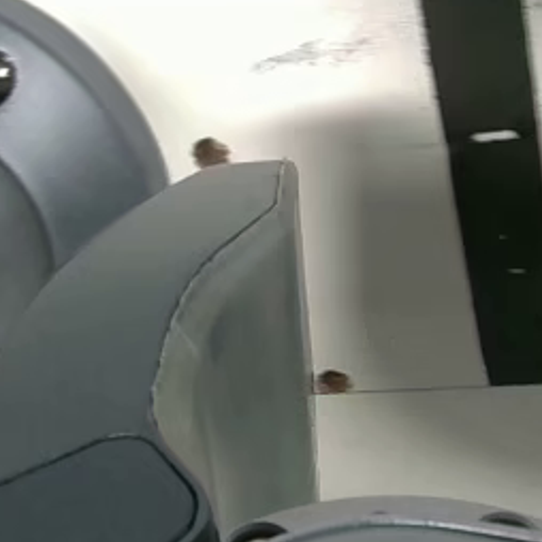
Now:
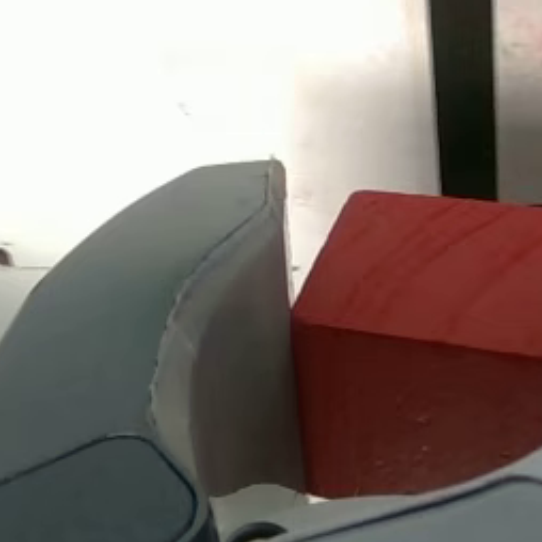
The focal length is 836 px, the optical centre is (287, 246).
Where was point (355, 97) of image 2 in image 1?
out of view
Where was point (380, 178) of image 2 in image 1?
out of view
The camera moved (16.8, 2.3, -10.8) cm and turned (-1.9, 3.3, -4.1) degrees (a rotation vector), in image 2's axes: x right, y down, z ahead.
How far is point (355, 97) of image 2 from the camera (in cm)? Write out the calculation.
Match in image 1: out of view, so can't triangulate
Depth ≈ 25.0 cm
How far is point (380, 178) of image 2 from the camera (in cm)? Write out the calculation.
Match in image 1: out of view, so can't triangulate
Depth ≈ 26.3 cm
